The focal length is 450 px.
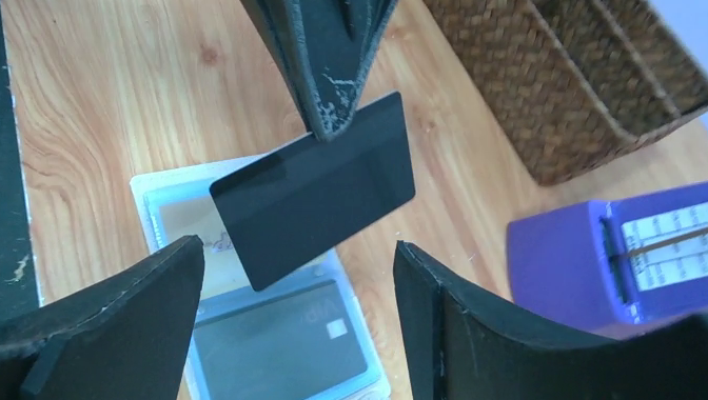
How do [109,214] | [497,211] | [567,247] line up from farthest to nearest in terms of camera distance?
1. [497,211]
2. [567,247]
3. [109,214]

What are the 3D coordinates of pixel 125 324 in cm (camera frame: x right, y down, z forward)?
(-4.6, 2.5, 8.8)

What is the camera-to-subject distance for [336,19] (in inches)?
5.86

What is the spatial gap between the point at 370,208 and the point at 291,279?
0.086 m

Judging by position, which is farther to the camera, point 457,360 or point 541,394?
point 457,360

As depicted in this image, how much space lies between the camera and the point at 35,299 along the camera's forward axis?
199 mm

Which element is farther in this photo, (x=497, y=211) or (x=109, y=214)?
(x=497, y=211)

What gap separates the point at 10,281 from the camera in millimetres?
197

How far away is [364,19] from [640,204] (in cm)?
23.2

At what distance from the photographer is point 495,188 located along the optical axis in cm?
37.0

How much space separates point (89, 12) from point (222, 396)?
0.242m

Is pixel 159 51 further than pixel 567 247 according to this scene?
No

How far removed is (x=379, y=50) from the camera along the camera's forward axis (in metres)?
0.375

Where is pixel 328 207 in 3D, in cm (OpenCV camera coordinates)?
(-1.0, 0.3, 17.7)

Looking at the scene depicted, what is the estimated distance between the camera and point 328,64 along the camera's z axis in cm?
15.2

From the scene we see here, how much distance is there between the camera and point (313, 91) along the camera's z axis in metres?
0.152

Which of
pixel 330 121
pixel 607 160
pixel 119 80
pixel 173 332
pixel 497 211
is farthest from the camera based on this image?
pixel 607 160

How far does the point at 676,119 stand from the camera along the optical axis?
1.261 feet

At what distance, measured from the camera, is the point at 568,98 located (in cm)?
35.2

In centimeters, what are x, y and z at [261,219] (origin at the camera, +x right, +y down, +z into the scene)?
(-3.4, 0.7, 16.2)

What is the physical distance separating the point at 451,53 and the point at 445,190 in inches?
5.75

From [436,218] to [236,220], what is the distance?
19.9 cm

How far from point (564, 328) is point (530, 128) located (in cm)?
32.9
